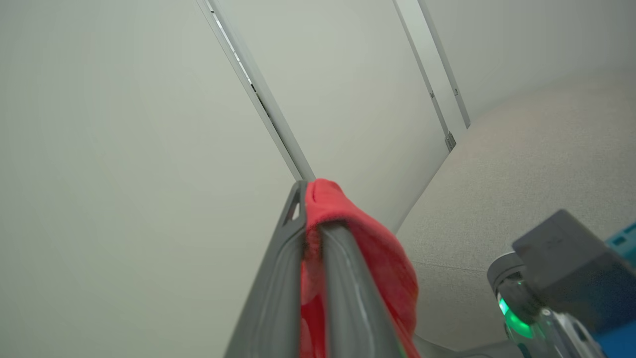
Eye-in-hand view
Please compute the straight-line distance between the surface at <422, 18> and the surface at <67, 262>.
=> They're about 1.632 m apart.
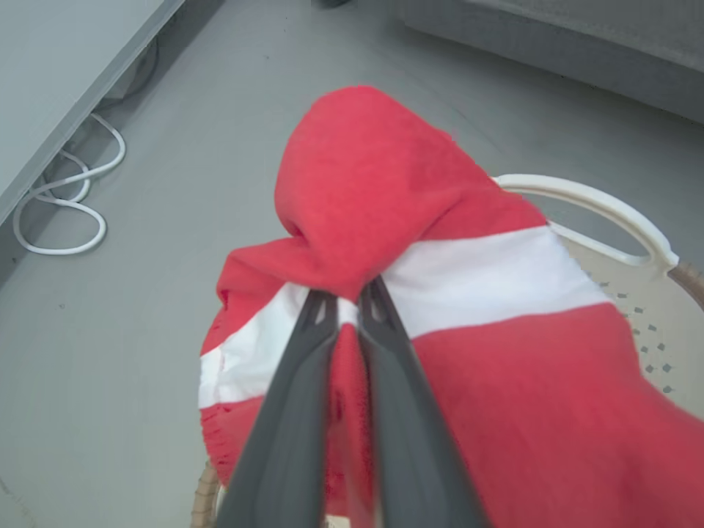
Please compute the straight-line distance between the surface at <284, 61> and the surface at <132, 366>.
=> They're about 0.433 m apart.
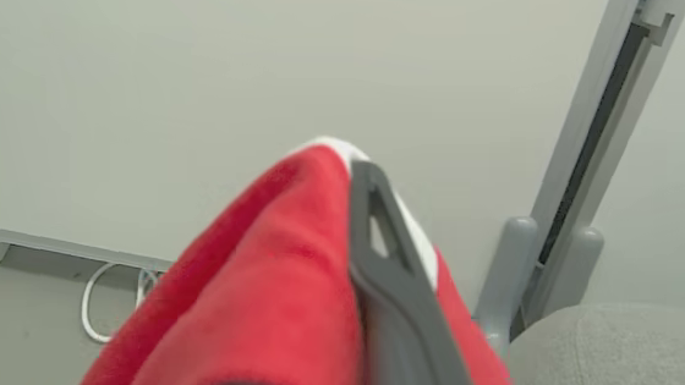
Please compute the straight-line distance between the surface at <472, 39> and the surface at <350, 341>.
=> They're about 0.575 m apart.
